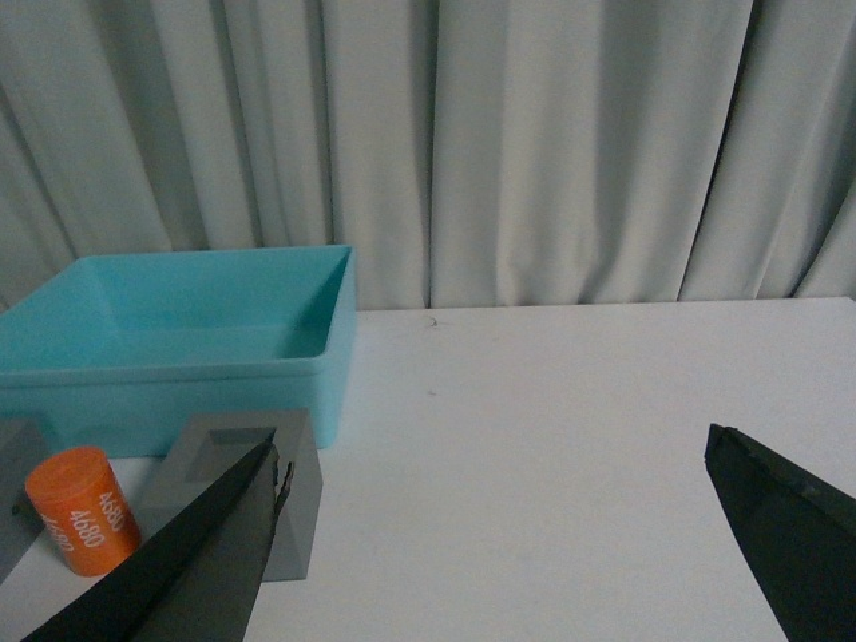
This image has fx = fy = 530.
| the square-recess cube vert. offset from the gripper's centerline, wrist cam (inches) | down by 7.9 |
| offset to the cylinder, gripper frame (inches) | left by 9.1 / down by 8.0 / forward by 6.2 |
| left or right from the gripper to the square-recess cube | left |
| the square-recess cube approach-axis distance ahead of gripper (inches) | 6.1 |
